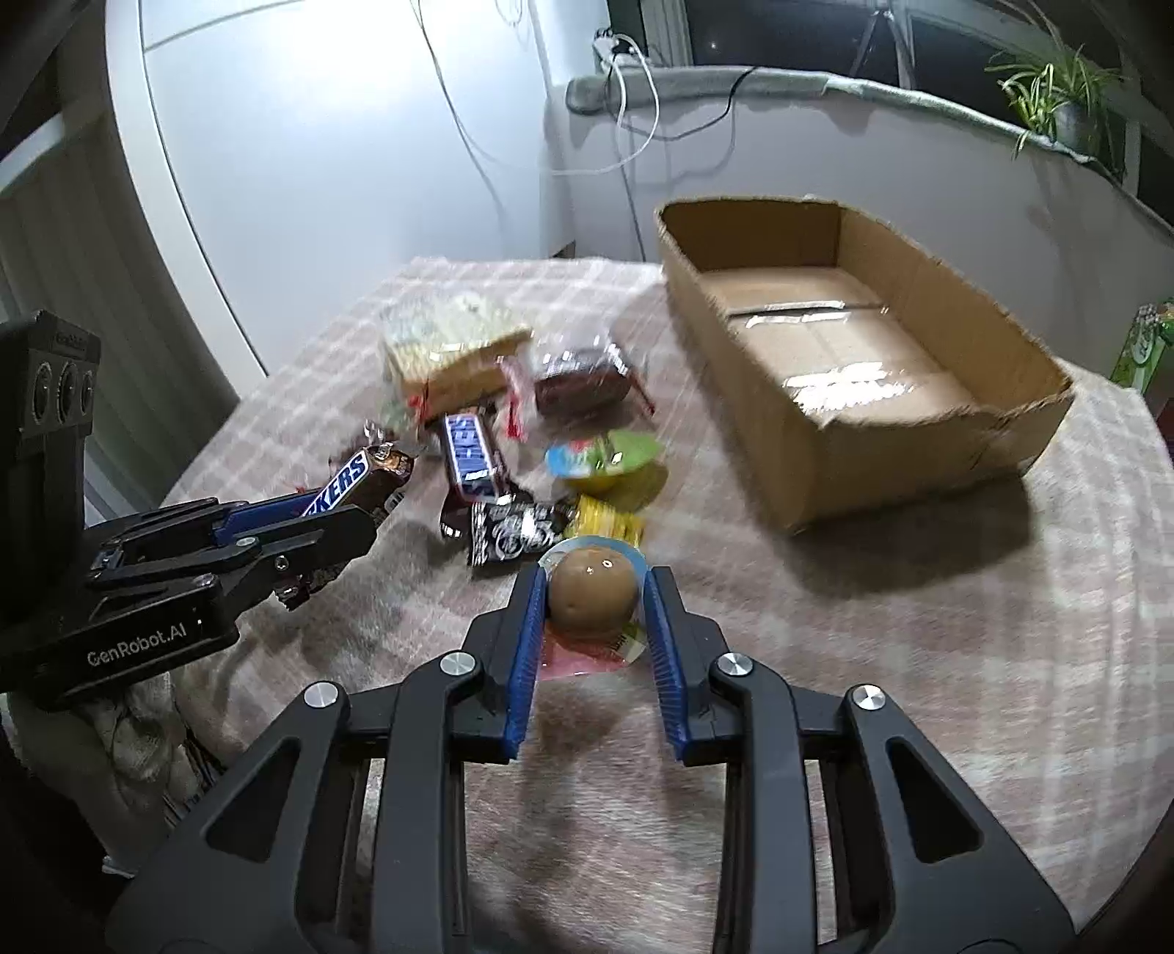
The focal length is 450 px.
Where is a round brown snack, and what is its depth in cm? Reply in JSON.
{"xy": [593, 594], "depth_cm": 11.7}
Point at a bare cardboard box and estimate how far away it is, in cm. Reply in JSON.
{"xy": [882, 382], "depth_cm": 21.1}
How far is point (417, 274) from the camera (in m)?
0.427
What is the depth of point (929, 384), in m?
0.202
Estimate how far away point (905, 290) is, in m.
0.237
